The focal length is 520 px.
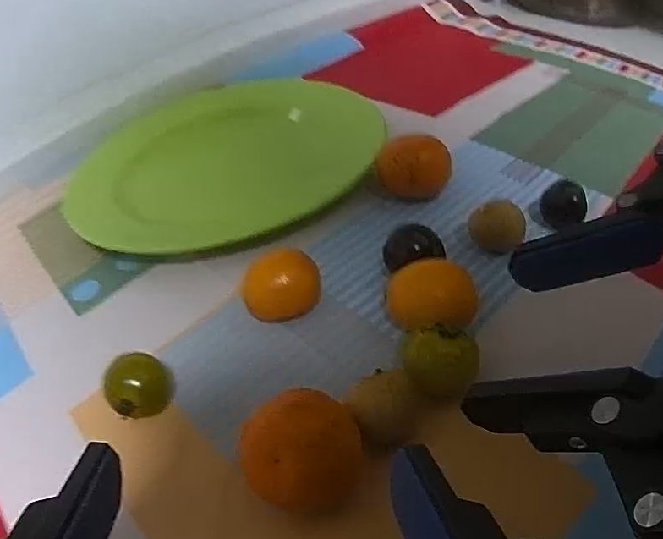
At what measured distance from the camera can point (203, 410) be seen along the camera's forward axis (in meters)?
0.201

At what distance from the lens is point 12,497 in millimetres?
172

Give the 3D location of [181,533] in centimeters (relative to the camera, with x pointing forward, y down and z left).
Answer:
(16.0, 9.3, 5.1)

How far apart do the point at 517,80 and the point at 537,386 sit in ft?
1.233

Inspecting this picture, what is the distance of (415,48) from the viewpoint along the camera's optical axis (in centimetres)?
49.2

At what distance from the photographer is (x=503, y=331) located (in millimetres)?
215

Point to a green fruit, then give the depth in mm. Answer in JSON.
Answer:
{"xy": [439, 357], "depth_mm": 181}

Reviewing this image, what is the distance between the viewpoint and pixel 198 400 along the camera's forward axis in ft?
0.673

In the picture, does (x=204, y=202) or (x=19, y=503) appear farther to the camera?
(x=204, y=202)

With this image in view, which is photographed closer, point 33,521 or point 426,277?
point 33,521

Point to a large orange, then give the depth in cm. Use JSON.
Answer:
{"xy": [301, 447], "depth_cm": 14.8}

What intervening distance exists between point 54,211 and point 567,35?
56.6 cm

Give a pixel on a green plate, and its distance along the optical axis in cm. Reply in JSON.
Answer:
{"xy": [226, 167], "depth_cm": 34.3}

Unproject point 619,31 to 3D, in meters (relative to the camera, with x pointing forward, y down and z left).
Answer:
(0.539, -0.305, -0.375)

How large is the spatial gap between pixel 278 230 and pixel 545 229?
14.6 cm

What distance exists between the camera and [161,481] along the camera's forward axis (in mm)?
177

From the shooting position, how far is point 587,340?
0.206 m

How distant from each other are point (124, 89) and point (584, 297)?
371 millimetres

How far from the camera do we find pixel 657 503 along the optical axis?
0.075 m

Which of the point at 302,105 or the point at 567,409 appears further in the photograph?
the point at 302,105
